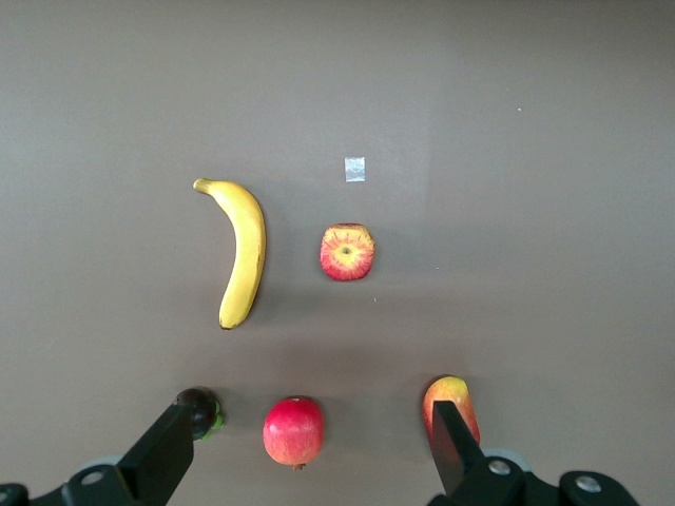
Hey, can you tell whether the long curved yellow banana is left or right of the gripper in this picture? left
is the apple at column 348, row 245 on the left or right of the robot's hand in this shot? right
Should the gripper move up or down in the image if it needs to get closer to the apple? up
